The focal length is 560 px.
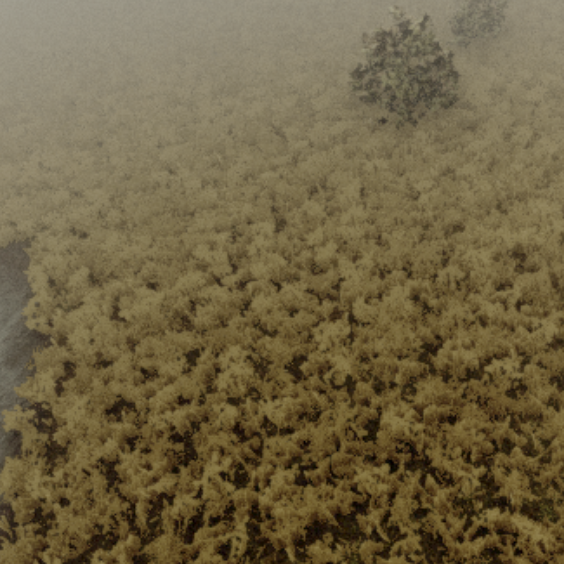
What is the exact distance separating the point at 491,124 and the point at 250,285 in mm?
8059

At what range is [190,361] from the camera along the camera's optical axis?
35.1 feet

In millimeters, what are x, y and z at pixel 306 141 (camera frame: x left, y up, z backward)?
(-743, 4098, -15774)

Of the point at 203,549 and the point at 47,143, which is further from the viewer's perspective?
the point at 47,143

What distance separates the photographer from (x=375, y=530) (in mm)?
7569

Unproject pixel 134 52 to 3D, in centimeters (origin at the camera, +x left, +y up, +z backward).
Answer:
(676, 1074, -2600)

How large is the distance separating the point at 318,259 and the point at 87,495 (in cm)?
576

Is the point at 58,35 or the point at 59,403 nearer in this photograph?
the point at 59,403

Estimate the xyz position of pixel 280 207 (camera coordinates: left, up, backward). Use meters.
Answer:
(0.00, 1.92, -13.94)

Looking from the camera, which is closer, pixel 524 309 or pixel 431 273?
pixel 524 309

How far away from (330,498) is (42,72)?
2422 centimetres

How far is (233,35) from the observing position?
26301 mm

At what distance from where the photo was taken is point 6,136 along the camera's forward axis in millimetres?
20455

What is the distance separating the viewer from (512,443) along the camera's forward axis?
7.98 metres

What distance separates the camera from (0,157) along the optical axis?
781 inches

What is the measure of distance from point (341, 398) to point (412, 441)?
126 centimetres

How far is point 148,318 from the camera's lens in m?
11.4

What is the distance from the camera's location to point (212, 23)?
90.5 feet

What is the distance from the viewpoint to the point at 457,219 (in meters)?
11.8

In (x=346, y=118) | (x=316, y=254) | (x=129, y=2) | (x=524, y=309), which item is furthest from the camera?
(x=129, y=2)

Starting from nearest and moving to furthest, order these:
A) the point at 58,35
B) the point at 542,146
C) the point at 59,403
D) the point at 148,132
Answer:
the point at 59,403
the point at 542,146
the point at 148,132
the point at 58,35

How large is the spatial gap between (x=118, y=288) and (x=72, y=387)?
8.98 ft

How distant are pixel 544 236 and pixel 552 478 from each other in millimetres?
4826
